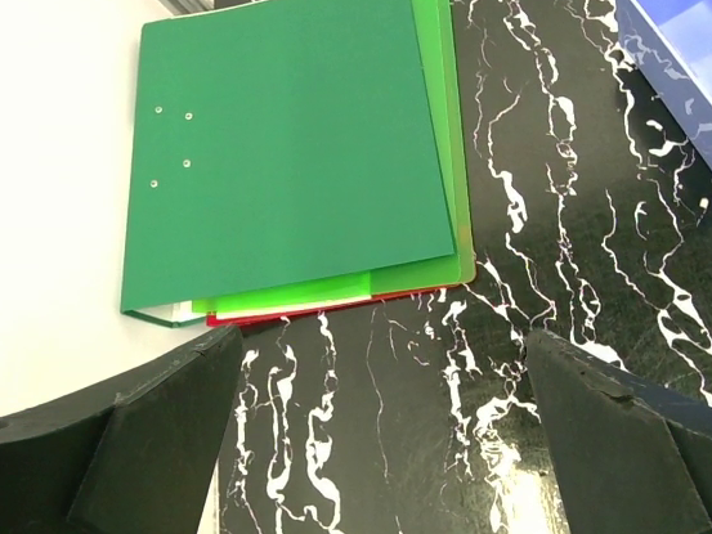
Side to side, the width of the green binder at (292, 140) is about 27.7 centimetres.
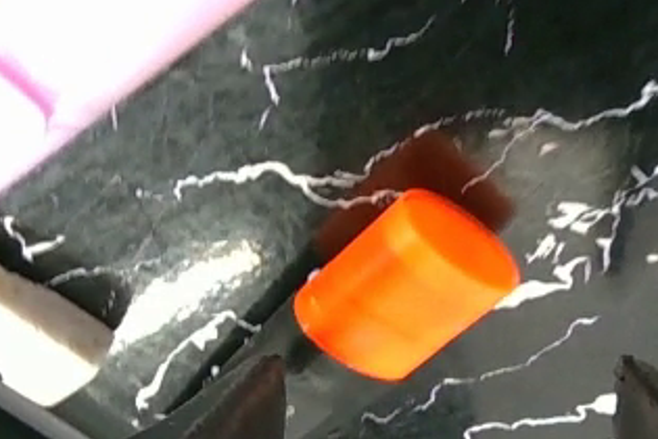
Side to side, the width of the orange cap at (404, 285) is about 2.4 centimetres.
